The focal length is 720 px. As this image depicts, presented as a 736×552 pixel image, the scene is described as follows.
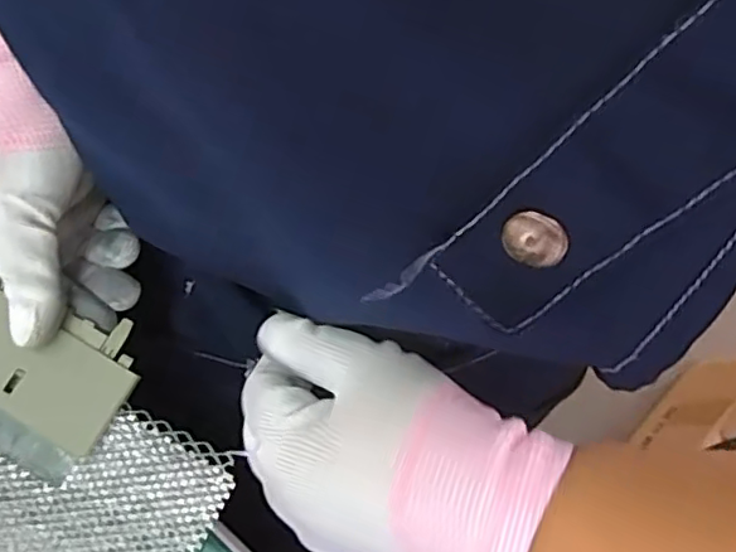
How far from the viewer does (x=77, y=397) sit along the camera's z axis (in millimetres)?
292

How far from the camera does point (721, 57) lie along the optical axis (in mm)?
128

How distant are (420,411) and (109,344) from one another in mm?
136

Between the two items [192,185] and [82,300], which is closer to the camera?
[192,185]

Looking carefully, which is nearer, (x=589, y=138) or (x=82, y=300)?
(x=589, y=138)

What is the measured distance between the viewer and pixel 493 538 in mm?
242

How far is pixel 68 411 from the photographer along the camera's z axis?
29.1cm

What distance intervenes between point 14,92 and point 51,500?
0.167 metres

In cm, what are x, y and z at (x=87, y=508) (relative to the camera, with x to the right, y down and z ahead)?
(-11.6, 9.5, 29.0)

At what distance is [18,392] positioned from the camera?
290mm

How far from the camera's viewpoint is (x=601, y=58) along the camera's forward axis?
14.2 cm

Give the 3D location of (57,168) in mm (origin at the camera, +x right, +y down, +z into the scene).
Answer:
(-127, -44, 280)

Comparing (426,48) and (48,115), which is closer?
(426,48)

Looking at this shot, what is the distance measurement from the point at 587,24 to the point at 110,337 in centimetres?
23.3

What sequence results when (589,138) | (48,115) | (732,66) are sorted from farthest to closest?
(48,115) → (589,138) → (732,66)

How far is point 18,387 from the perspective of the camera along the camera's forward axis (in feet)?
0.953

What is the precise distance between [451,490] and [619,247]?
0.394ft

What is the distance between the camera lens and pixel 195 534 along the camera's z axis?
11.31 inches

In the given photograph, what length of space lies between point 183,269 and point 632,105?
0.240m

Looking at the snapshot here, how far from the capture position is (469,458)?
9.77 inches

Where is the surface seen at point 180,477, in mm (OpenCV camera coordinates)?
(-78, 82, 293)

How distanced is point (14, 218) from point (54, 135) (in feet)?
0.122

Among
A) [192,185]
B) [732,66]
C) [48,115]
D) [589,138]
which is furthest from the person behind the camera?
[48,115]
